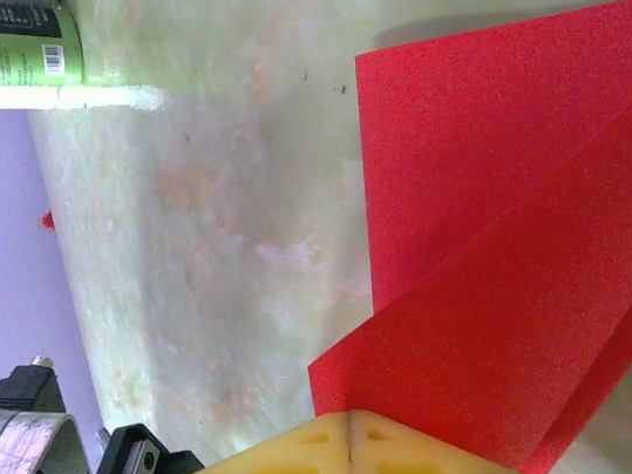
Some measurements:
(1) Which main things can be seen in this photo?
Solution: The photo shows folded red paper, part of a green container, a marbled surface, yellow gripper fingers and some black and metal parts.
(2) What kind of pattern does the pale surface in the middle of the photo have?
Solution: It has a blotchy, marble-like pattern.
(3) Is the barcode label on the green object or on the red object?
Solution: Green
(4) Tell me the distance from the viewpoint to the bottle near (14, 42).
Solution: 11.6 in from the camera.
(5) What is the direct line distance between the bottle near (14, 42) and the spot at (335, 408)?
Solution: approx 12.6 in
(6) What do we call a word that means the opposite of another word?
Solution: A word that means the opposite of another is called an antonym.
